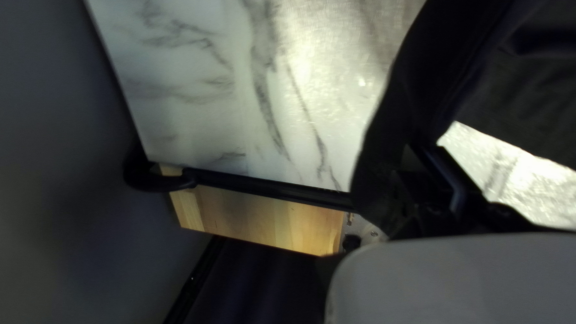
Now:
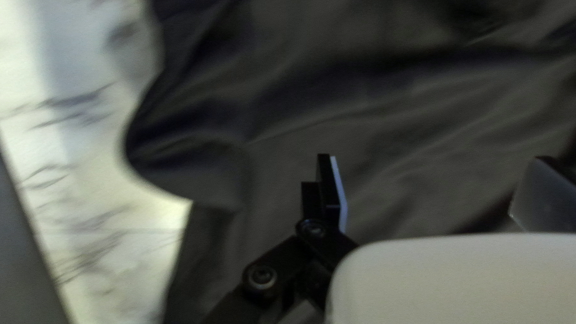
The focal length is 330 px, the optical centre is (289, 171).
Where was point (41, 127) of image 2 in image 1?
out of view
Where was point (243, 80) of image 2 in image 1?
out of view
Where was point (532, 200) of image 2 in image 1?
on the gripper
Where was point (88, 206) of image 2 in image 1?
out of view
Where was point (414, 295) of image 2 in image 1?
on the gripper
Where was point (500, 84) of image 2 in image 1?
out of view
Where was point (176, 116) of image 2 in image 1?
out of view
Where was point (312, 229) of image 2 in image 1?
on the gripper
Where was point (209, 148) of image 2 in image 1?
out of view
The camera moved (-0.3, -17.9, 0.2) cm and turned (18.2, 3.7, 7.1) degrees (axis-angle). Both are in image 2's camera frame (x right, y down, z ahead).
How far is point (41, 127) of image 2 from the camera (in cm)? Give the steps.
Match in image 1: out of view, so can't triangulate
Estimated depth ≈ 28.6 cm
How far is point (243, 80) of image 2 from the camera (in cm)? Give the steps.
Match in image 1: out of view, so can't triangulate
Estimated depth ≈ 24.9 cm
